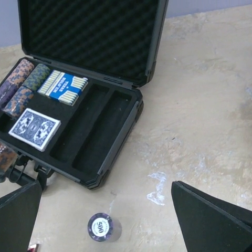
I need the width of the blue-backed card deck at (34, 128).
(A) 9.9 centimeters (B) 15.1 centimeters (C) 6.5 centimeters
C
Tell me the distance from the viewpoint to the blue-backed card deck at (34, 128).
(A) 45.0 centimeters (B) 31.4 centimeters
A
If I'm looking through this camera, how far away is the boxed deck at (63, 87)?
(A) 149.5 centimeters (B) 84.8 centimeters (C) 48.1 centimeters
C
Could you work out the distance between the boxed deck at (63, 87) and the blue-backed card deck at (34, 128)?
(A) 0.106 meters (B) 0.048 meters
A
